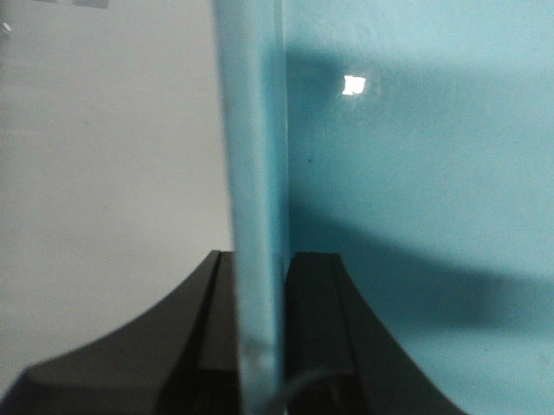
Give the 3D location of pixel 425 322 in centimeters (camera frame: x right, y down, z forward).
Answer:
(5.8, 5.0, 15.9)

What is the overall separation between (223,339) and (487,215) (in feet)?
0.361

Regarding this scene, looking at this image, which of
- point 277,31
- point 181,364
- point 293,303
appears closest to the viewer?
point 181,364

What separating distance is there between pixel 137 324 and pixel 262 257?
0.025m

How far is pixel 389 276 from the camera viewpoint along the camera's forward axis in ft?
0.509

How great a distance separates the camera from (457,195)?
14.6cm

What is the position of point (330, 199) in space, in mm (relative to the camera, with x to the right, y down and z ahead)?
(22, 4, 150)

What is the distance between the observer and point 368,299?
157mm

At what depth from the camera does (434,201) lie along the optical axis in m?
0.147

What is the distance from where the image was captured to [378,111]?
142mm

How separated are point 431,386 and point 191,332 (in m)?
0.038

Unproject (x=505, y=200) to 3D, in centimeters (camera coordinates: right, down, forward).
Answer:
(8.1, 0.4, 14.6)

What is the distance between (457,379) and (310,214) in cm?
8.5

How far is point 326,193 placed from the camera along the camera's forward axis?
0.149 metres

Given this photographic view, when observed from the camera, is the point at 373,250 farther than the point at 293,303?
Yes

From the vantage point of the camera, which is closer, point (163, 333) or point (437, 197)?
point (163, 333)

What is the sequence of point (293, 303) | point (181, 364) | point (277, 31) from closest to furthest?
point (181, 364) → point (293, 303) → point (277, 31)

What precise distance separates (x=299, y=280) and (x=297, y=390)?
0.092ft

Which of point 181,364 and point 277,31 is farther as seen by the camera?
point 277,31

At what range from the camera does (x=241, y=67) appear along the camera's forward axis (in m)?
0.103

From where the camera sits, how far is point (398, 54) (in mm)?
139

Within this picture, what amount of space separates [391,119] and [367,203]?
0.097 feet

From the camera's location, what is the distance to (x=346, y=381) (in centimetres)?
6.4
